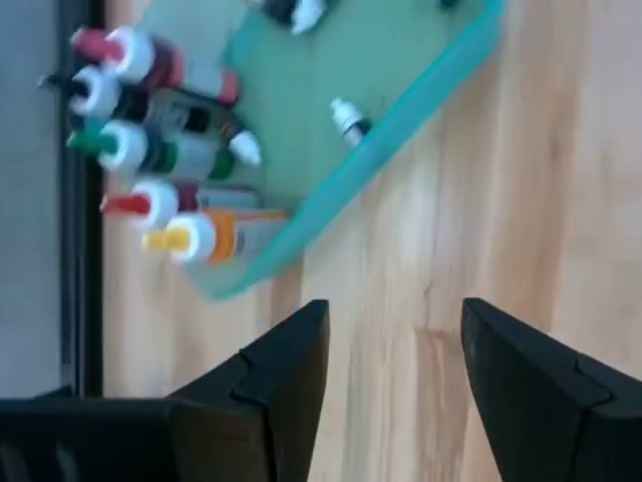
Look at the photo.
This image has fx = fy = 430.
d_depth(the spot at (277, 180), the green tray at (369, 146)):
92 millimeters
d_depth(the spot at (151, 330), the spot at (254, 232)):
128 millimeters
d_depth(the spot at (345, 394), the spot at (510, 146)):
67 millimeters
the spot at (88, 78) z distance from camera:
284 millimeters
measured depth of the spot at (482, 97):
261 millimeters
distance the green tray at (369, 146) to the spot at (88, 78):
184 millimeters
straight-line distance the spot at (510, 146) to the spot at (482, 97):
36 millimeters
